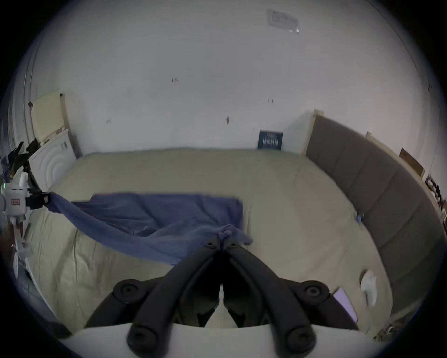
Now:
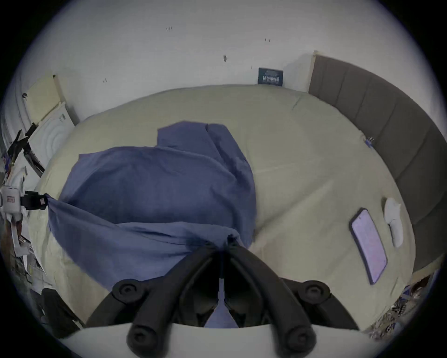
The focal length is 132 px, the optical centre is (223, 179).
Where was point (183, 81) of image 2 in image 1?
[185, 140]
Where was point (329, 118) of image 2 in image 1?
[324, 207]
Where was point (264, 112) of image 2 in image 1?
[266, 212]
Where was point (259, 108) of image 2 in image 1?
[262, 205]
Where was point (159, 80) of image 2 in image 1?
[161, 135]
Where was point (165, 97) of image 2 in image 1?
[168, 168]
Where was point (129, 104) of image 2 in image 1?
[130, 162]
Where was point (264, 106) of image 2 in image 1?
[266, 201]
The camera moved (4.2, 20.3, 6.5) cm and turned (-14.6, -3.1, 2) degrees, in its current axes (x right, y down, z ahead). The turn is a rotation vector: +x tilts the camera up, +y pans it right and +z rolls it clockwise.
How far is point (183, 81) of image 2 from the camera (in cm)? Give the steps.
Same point in image 1: (185, 140)
Lens distortion: too large to triangulate
Depth ≈ 74.5 cm
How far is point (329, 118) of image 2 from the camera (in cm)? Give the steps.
Same point in image 1: (324, 207)
Lens distortion: too large to triangulate
Depth ≈ 33.6 cm
